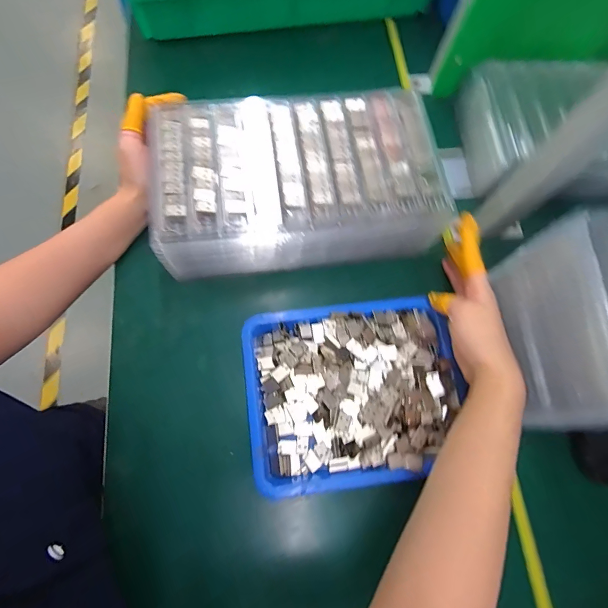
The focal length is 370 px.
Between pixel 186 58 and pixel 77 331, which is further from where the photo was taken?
pixel 77 331

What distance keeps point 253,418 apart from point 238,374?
5.4 centimetres

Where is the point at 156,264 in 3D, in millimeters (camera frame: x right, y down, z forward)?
(-167, -45, 416)

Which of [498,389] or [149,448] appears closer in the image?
[498,389]

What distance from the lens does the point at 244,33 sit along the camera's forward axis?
21.44 inches

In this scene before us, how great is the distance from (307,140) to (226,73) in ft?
1.040

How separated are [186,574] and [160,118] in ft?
1.453

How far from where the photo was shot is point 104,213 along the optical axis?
0.388 metres

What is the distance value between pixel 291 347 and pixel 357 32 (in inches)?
20.13

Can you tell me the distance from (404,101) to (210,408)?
386 millimetres

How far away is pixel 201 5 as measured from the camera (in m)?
0.484

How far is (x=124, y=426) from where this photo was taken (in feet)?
1.197

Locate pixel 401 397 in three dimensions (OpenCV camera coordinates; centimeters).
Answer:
(9.4, 9.0, 36.0)

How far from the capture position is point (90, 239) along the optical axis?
0.391 metres

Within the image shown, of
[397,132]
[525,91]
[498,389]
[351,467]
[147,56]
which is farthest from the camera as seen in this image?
[147,56]

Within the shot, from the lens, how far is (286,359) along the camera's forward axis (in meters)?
0.378

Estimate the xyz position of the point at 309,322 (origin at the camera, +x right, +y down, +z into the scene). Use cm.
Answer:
(0.6, 1.9, 39.2)

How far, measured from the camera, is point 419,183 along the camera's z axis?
376 mm

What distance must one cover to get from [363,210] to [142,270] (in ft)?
0.830

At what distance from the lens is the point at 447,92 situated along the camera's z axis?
0.506 metres

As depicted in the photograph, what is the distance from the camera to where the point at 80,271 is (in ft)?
1.301

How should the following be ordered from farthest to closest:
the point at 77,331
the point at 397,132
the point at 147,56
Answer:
the point at 77,331, the point at 147,56, the point at 397,132
